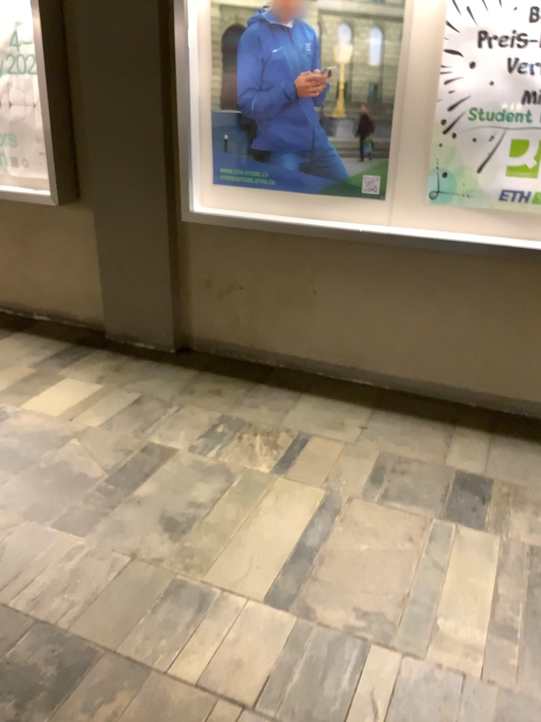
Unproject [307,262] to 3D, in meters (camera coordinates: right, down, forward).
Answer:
(0.18, -0.44, 2.90)

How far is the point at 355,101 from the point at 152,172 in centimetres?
104

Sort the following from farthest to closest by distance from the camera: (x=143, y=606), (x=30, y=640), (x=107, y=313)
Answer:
(x=107, y=313)
(x=143, y=606)
(x=30, y=640)

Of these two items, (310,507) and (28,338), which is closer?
(310,507)

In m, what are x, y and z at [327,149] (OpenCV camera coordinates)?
(0.25, -0.88, 2.62)

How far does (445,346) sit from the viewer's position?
278cm

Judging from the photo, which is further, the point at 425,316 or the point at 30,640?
the point at 425,316

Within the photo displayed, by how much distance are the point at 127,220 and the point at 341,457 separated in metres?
1.66

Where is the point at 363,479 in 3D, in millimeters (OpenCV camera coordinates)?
(350, 469, 2248)

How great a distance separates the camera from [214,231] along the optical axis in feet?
9.95

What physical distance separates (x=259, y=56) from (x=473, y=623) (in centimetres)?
229

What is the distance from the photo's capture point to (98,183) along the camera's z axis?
10.2ft

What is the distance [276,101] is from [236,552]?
187 centimetres

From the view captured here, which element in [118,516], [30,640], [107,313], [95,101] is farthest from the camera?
[107,313]

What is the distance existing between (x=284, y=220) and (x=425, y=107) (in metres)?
0.73

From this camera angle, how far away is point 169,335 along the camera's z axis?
3.29 metres

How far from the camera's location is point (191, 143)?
2859 millimetres

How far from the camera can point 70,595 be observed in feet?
5.60

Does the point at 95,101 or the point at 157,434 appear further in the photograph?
the point at 95,101

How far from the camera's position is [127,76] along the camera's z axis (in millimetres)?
2826

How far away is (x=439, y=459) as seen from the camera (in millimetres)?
2375

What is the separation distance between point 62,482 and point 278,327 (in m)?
1.34

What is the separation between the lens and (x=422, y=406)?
2.78 meters
